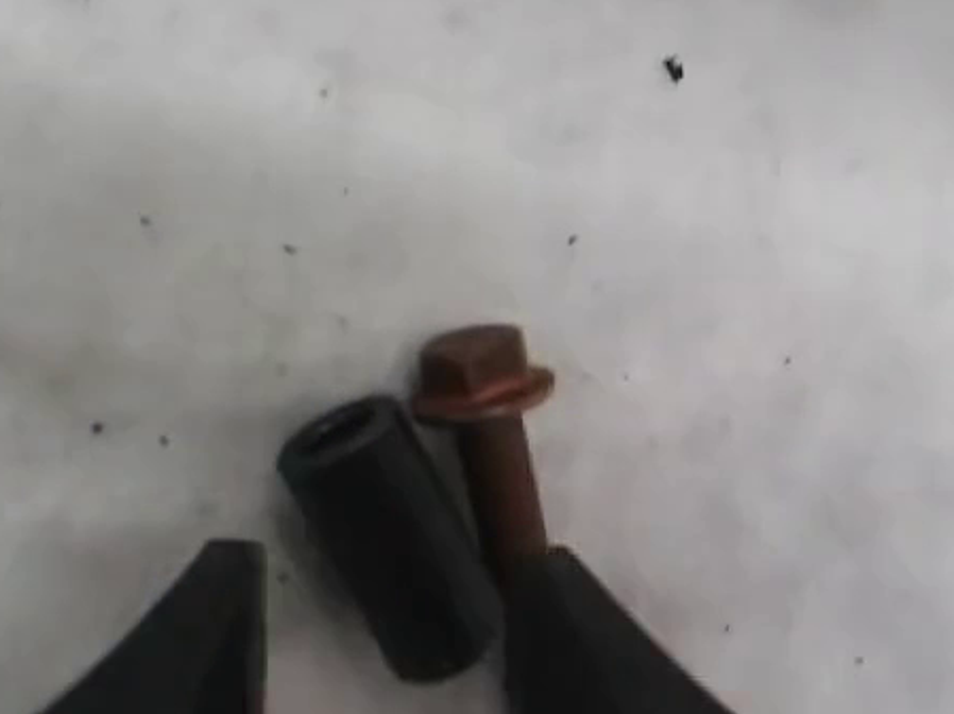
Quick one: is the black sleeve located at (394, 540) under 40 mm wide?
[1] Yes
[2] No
1

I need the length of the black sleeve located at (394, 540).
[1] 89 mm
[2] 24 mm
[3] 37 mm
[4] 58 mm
3

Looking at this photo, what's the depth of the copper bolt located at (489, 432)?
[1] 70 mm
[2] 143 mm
2

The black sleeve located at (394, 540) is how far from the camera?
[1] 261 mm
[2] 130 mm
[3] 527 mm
2

